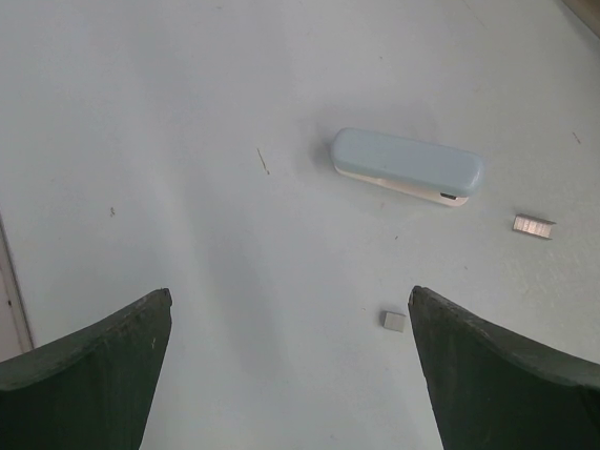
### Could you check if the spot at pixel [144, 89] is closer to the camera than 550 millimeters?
yes

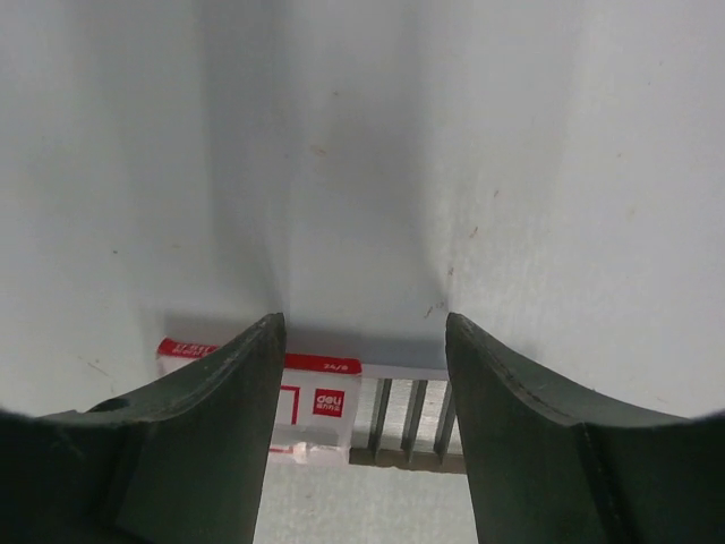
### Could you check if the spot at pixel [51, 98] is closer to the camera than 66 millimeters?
no

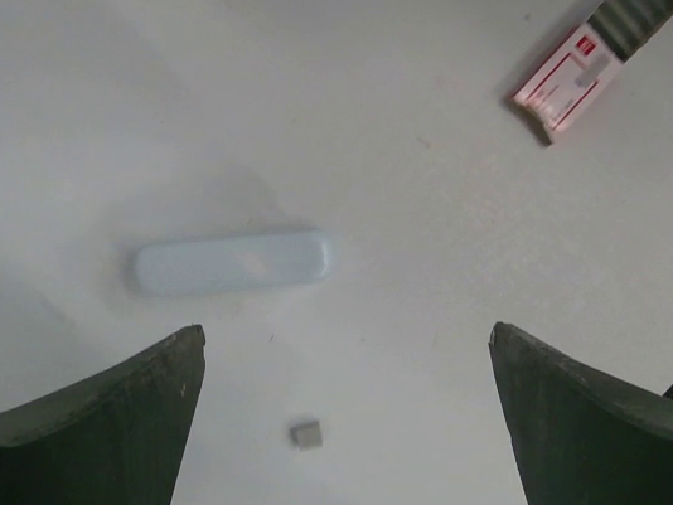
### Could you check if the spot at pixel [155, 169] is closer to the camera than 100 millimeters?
no

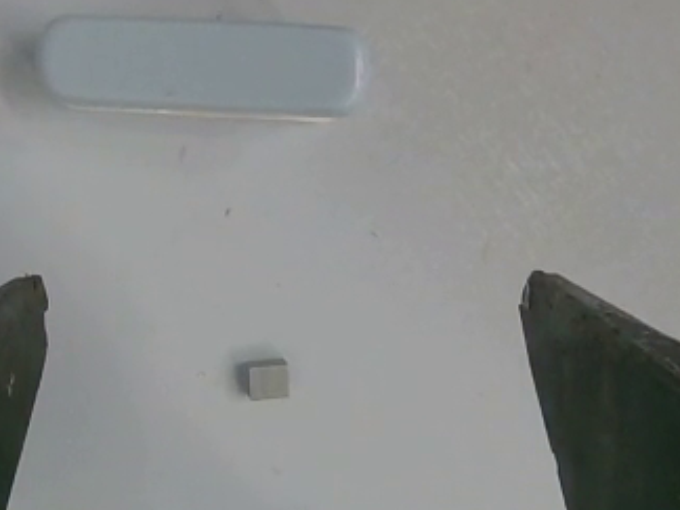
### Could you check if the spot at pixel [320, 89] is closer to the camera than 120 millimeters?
no

